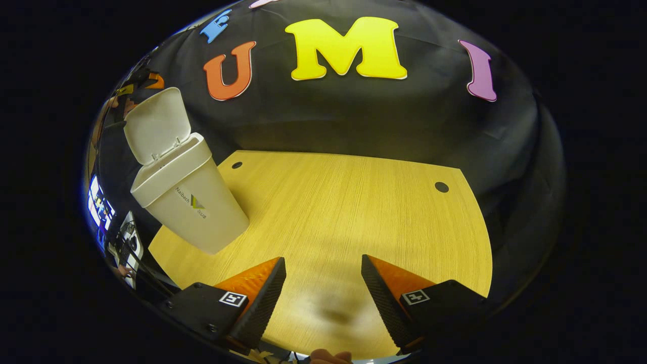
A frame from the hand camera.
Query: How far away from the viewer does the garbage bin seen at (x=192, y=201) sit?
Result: 23.7 cm
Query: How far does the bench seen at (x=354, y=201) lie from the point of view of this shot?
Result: 44.6 cm
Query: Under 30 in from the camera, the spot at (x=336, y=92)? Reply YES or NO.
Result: YES
